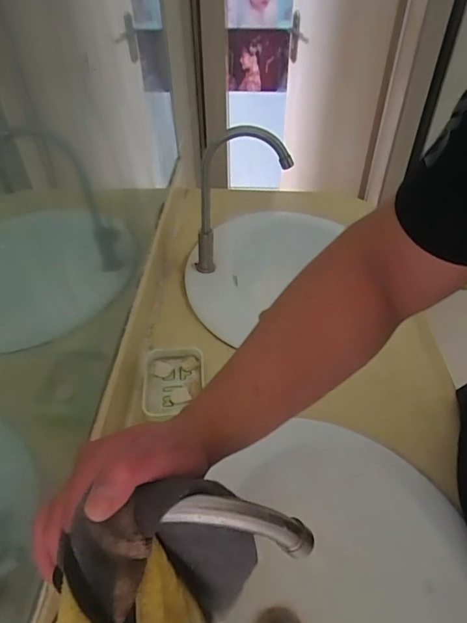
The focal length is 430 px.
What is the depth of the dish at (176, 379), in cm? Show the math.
Edges: (173, 348), (173, 416)
True size ≈ 10.9 cm
Size in pixels = 416 - 348 = 68 px
Distance from the camera = focal length · true size / size in pixels = 430 · 10.9 / 68 = 68.9 cm
